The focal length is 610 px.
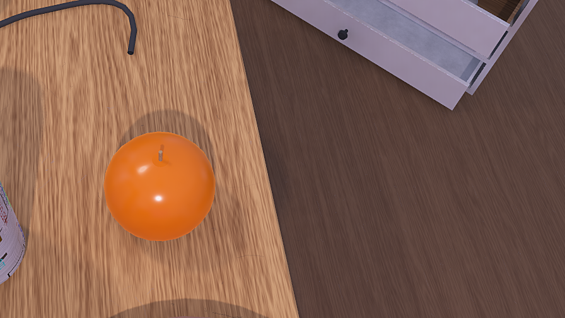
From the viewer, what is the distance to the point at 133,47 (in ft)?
1.829

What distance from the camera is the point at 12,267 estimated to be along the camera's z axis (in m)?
0.426

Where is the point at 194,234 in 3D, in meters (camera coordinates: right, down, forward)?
(-0.068, 0.058, 0.476)

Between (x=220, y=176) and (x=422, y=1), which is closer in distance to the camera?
(x=220, y=176)

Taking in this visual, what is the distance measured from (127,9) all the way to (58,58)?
0.081 meters

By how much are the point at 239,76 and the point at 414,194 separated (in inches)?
40.71

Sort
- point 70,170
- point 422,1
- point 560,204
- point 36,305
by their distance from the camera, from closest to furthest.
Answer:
1. point 36,305
2. point 70,170
3. point 422,1
4. point 560,204

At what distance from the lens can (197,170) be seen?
429mm

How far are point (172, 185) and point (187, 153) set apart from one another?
2.8 centimetres

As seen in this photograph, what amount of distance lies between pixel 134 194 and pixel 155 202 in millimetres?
15

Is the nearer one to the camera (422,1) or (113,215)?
(113,215)

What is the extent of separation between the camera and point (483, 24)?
1382mm

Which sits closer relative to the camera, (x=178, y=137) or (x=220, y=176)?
(x=178, y=137)

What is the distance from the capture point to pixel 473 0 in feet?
4.860

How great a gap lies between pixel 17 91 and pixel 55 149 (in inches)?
2.64

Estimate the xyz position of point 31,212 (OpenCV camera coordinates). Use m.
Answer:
(-0.190, 0.040, 0.464)

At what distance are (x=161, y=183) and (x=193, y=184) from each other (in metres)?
0.023

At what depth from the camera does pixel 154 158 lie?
42.1 centimetres

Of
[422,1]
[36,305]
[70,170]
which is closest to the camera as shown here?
[36,305]

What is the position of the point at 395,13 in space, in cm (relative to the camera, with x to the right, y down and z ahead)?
(33.6, -43.1, 182.3)

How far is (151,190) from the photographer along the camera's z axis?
16.26 inches

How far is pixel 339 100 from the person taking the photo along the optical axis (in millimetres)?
1638

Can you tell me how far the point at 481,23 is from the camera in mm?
1383
